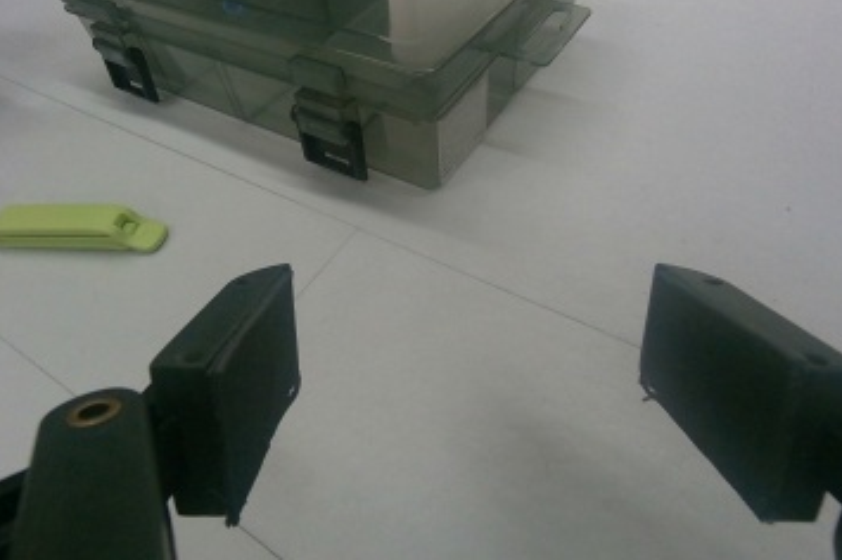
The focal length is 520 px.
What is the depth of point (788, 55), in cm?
22.4
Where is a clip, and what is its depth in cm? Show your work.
Location: (60, 226)
Edge pixels: (77, 205), (77, 247)
Apparent span = 247 − 205 = 42 px
Actual span ≈ 1.5 cm
Depth = focal length × actual span / apparent span = 520 × 1.5 / 42 = 18.6 cm
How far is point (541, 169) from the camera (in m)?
0.192
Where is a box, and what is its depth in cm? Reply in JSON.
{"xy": [378, 74], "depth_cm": 15.4}
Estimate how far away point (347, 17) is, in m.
0.232
